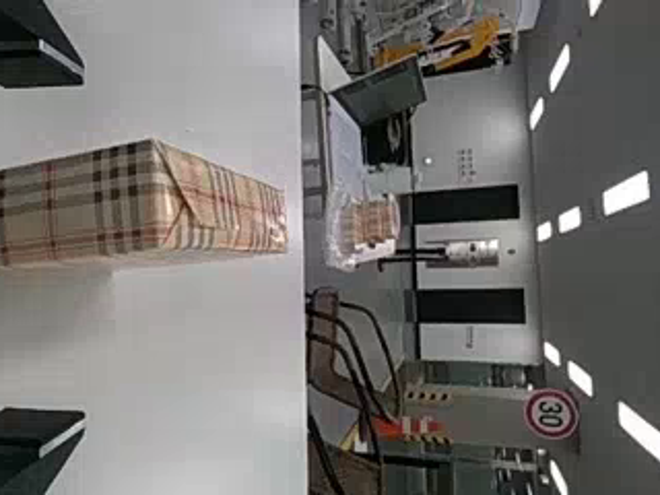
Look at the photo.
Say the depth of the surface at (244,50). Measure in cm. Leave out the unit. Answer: 45.2
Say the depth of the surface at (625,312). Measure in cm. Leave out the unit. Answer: 509.1
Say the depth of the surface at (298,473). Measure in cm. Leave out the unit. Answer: 51.4
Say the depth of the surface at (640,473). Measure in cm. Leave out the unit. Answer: 486.5
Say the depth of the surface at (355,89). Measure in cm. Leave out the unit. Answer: 118.6
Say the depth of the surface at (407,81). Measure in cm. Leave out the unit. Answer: 125.4
